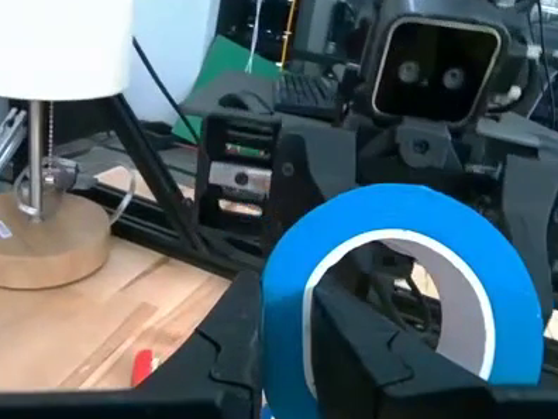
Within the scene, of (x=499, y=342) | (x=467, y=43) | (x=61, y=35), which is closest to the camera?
(x=499, y=342)

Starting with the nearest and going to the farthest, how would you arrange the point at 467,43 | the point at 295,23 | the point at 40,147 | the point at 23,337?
the point at 467,43 < the point at 23,337 < the point at 40,147 < the point at 295,23

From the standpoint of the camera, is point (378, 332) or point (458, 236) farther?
point (458, 236)

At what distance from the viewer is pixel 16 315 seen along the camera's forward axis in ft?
1.16

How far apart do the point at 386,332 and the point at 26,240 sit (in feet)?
1.30

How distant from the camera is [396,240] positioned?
0.338 ft

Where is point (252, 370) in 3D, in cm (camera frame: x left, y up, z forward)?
(0.4, -2.4, 6.6)

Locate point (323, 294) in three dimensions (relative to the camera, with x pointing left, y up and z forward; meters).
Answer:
(-0.009, -0.017, 0.092)

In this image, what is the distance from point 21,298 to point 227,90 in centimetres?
75.5

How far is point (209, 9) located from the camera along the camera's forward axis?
2.88 meters

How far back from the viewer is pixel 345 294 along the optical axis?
92 mm

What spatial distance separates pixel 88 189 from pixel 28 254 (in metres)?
0.15

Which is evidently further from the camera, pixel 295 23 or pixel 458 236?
pixel 295 23

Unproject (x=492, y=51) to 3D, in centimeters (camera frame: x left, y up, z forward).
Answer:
(-8.3, 6.2, 18.5)

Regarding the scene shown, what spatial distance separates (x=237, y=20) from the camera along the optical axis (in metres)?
3.08

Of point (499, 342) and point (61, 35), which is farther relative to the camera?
point (61, 35)

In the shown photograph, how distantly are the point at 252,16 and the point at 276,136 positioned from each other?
3.17 meters

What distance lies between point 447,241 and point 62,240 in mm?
385

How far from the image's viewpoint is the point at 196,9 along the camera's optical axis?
9.417ft

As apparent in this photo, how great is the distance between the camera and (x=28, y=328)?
344mm

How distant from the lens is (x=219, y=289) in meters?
0.46

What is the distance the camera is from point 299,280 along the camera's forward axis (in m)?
0.10

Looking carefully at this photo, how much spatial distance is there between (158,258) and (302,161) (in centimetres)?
34.5
